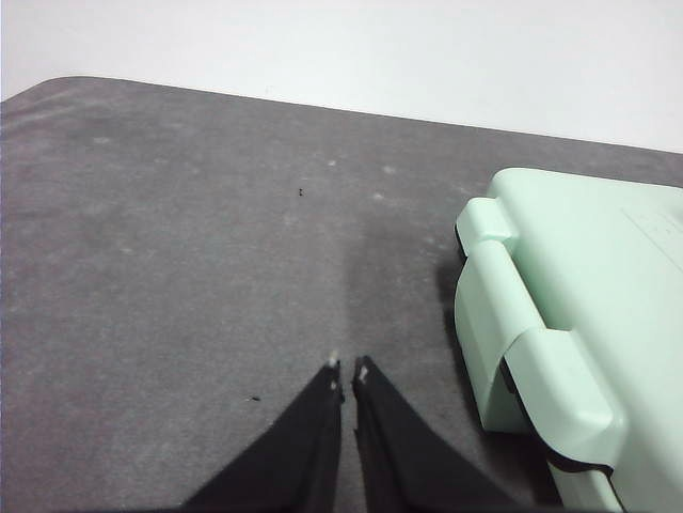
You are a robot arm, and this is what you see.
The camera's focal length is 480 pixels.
### Estimate depth: the surface at column 236, row 202. [m] Round it.
approximately 0.42 m

### Compute the norm of the vector from the surface at column 448, row 234 to the surface at column 451, row 258. [m] Round it.
approximately 0.04 m

### Is the camera more than 0.2 m away from the surface at column 451, row 258? Reply YES or NO.
YES

### Is the surface at column 590, row 314 located more distant from the camera compared to the surface at column 448, row 234? Reply YES or NO.
NO

### Which sits in front relative to the camera, the surface at column 127, row 35 or the surface at column 574, row 184?
the surface at column 574, row 184

